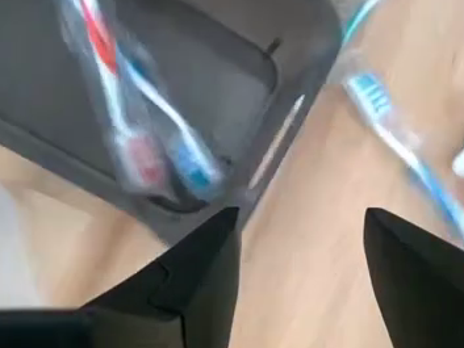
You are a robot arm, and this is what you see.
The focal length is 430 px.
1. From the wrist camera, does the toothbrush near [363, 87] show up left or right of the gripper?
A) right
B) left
A)
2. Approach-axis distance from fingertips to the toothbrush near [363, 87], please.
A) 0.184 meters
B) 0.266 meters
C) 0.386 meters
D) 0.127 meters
A)
